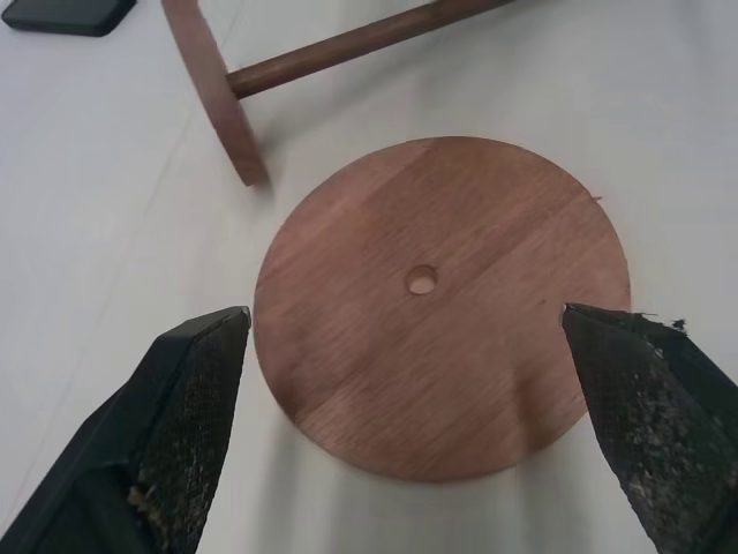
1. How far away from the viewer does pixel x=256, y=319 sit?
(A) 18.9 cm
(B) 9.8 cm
A
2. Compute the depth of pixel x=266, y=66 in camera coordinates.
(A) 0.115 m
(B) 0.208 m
B
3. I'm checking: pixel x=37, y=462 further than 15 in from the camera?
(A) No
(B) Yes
A
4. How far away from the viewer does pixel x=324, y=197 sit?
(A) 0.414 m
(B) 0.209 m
B
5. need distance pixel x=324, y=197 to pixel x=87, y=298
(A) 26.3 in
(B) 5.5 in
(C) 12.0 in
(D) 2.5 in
B
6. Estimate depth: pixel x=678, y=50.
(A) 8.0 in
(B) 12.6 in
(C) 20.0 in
A
